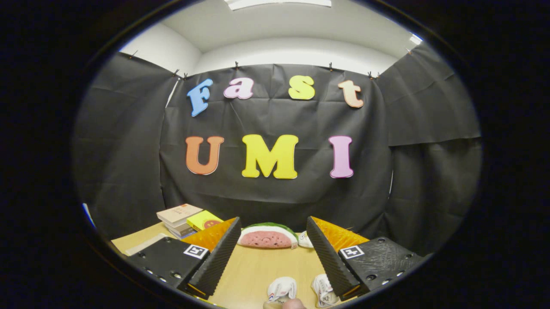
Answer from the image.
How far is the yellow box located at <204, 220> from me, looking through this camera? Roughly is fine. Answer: About 23 inches.
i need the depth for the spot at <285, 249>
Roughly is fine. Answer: About 21 inches.
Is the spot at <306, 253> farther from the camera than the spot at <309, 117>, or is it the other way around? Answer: The spot at <309, 117>.
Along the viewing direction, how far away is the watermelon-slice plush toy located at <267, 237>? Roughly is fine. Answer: About 21 inches.
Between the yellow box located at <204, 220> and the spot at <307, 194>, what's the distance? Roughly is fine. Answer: About 25 inches.
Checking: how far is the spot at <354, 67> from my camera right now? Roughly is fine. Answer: About 35 inches.
